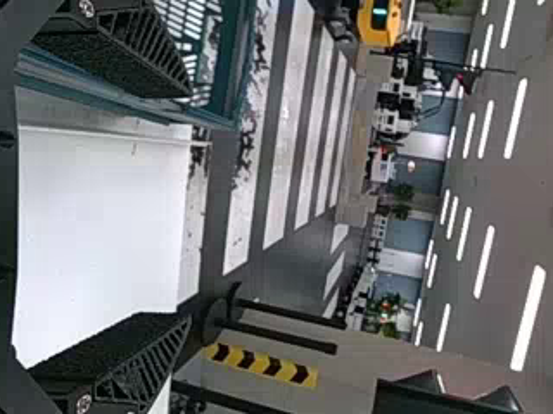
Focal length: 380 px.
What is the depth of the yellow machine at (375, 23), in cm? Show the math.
Actual size ≈ 48.1 cm
Opposite edges: (358, 23), (400, 23)
Size in pixels = 400 − 358 = 42 px
Distance from the camera = focal length × actual size / size in pixels = 380 × 48.1 / 42 = 435.2 cm
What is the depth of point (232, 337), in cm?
272.9
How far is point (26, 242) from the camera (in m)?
0.40
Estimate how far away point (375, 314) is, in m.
10.94
